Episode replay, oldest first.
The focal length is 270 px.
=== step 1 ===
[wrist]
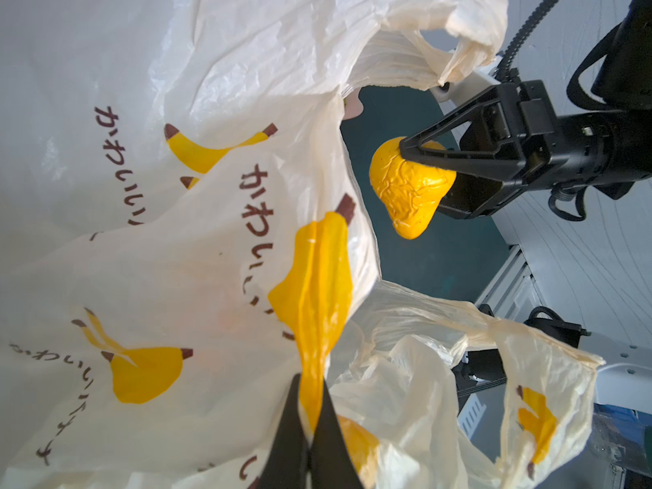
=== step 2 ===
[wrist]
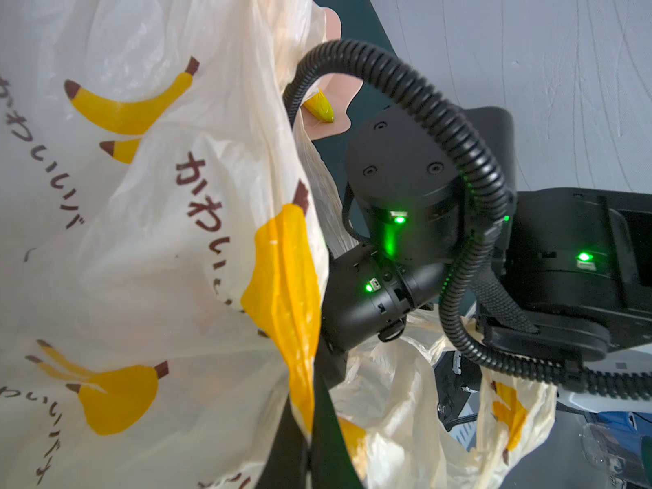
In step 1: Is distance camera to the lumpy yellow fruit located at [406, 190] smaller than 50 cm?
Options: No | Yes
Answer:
Yes
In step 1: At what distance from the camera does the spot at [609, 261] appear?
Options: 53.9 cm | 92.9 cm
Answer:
53.9 cm
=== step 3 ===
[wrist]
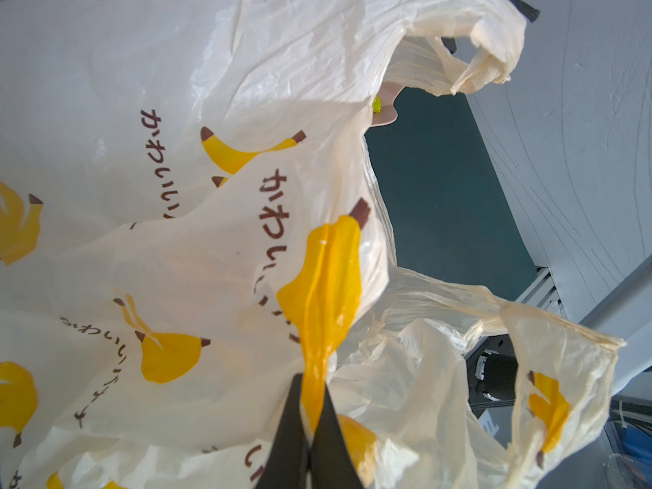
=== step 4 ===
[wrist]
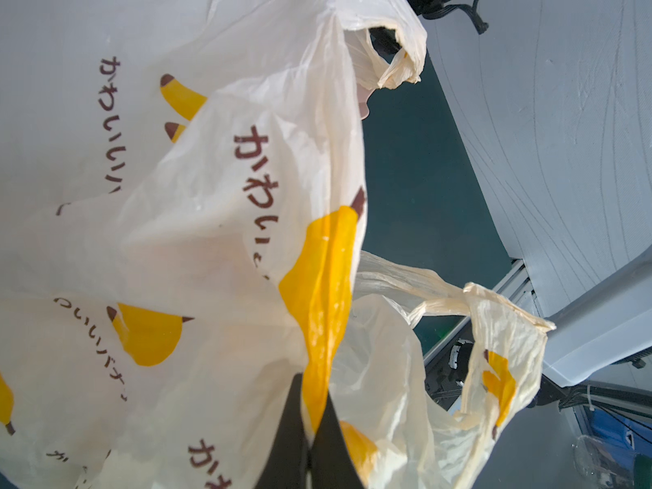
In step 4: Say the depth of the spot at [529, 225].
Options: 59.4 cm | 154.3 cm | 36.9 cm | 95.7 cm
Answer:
59.4 cm
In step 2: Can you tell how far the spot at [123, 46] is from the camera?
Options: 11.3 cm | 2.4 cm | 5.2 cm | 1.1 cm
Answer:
11.3 cm
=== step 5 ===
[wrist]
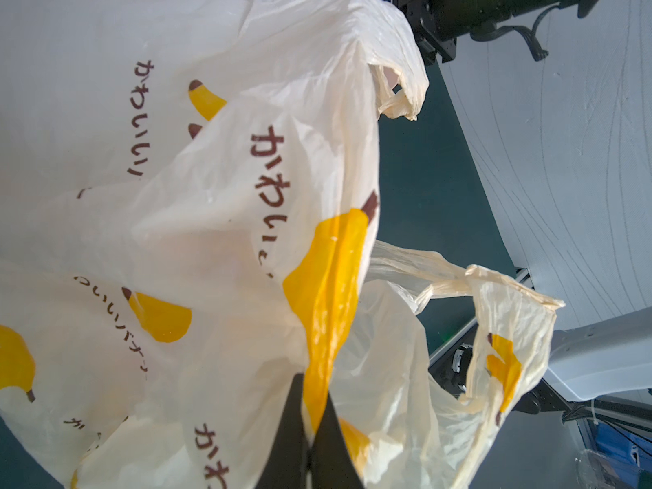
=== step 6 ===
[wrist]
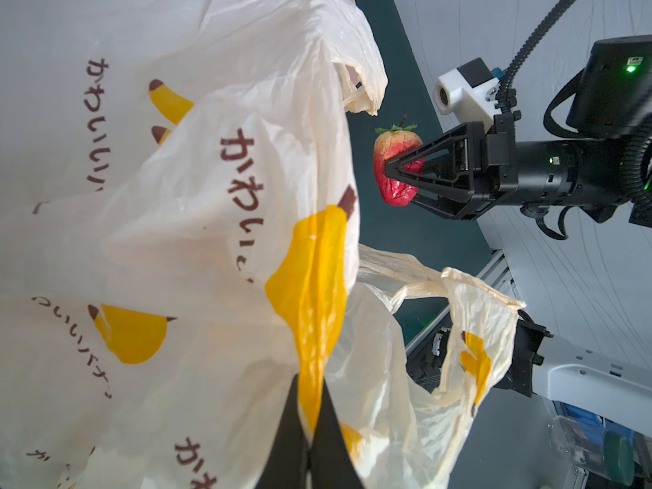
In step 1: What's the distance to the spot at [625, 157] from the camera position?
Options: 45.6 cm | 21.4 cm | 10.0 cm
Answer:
21.4 cm
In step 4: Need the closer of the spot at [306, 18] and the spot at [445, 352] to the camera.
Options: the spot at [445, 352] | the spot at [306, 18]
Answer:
the spot at [306, 18]
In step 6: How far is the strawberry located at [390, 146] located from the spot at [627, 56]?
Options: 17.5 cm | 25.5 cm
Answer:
17.5 cm
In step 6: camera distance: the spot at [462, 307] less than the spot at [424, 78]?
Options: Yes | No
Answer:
Yes
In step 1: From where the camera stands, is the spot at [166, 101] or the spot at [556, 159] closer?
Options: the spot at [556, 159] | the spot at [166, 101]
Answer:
the spot at [166, 101]
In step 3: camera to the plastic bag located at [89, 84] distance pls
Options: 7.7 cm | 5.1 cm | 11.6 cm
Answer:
11.6 cm
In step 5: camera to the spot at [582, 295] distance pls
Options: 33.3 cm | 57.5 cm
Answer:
57.5 cm
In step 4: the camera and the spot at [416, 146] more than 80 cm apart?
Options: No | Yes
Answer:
No
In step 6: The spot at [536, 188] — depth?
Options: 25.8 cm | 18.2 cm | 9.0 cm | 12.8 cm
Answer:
25.8 cm
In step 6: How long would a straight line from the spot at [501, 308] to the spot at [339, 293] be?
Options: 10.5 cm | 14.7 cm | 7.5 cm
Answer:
14.7 cm
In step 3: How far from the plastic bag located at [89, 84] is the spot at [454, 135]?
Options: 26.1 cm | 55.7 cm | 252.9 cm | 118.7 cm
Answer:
55.7 cm
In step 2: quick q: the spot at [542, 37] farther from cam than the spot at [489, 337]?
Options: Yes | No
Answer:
Yes
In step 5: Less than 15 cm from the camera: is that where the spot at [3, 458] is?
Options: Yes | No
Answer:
No
